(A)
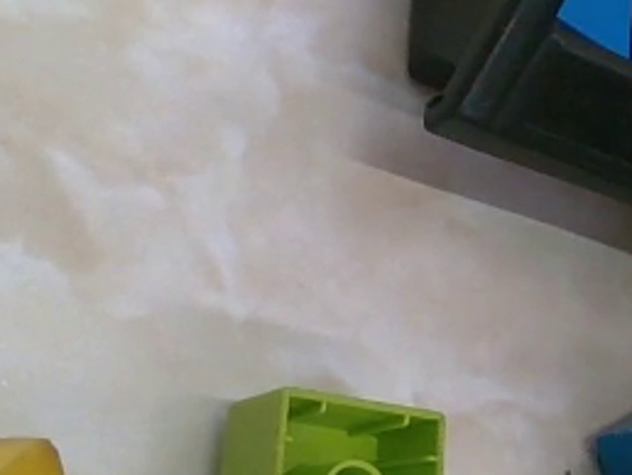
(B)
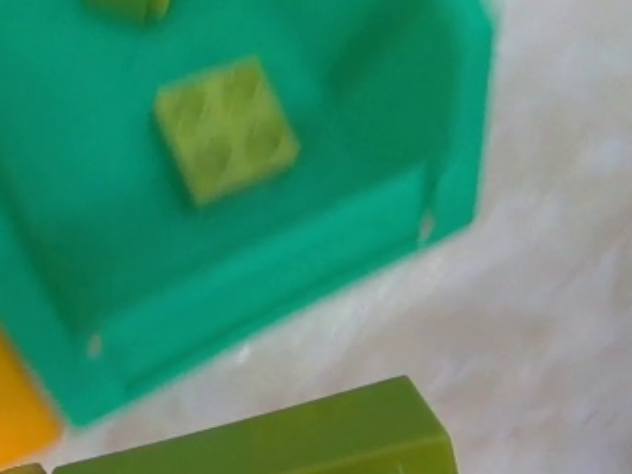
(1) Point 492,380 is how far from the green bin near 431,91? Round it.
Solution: about 0.10 meters
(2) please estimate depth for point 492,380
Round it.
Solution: about 0.23 meters
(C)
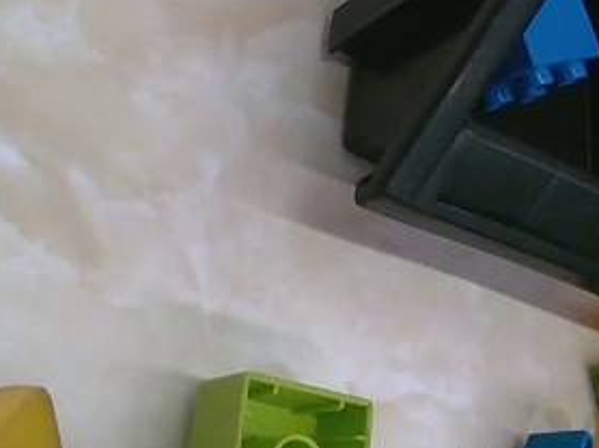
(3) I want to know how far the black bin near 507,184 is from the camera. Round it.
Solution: about 0.20 meters
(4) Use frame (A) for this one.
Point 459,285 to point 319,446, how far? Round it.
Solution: about 0.06 meters
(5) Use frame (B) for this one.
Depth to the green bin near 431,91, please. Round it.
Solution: about 0.18 meters
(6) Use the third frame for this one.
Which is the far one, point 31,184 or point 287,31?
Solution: point 287,31
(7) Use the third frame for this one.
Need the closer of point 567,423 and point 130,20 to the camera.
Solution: point 130,20
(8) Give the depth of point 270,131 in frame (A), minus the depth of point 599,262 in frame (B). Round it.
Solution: -0.05 meters
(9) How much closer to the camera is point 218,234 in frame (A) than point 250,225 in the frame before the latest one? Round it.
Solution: 0.04 meters
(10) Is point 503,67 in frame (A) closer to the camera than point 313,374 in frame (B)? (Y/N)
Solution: Y
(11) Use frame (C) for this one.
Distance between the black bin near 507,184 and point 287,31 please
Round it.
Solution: about 0.07 meters
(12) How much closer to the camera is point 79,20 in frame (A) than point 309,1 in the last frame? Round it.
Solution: 0.05 meters
